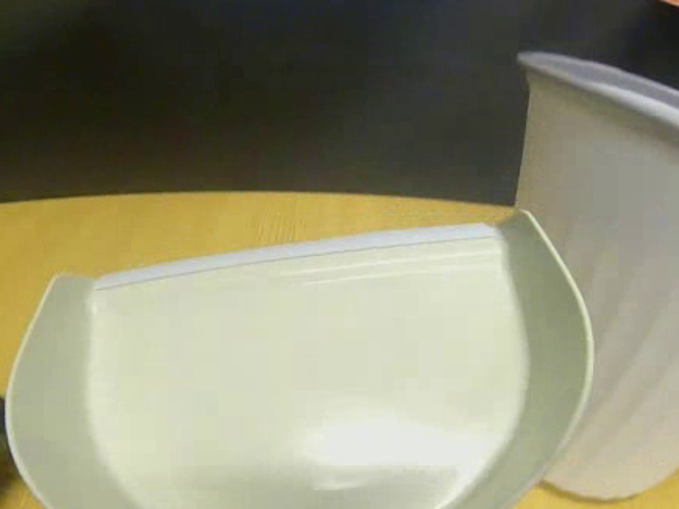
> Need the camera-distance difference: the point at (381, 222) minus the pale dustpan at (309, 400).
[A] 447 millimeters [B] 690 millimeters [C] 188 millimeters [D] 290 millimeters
D
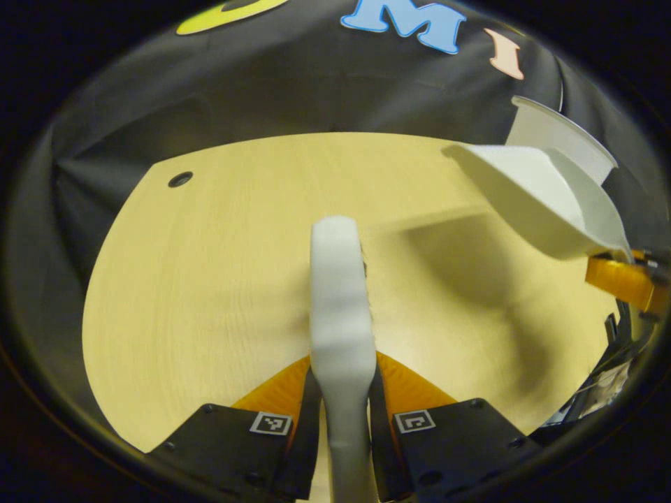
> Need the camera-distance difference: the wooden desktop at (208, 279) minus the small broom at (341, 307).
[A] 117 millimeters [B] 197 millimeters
A
